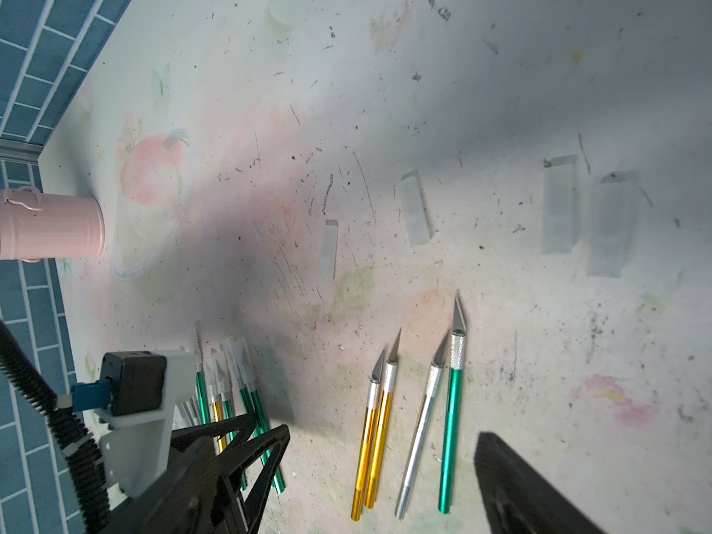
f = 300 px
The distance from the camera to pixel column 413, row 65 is 20 cm.
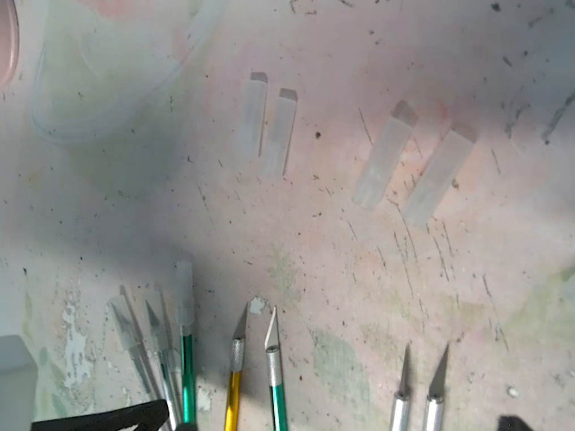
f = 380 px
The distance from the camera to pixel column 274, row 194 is 22 cm.
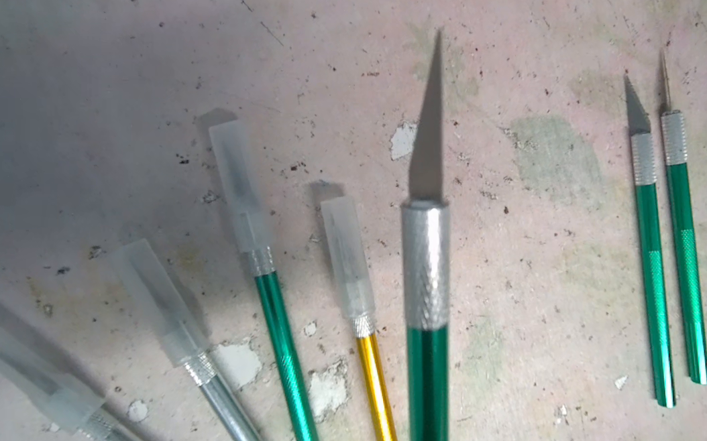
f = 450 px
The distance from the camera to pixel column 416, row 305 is 8 cm.
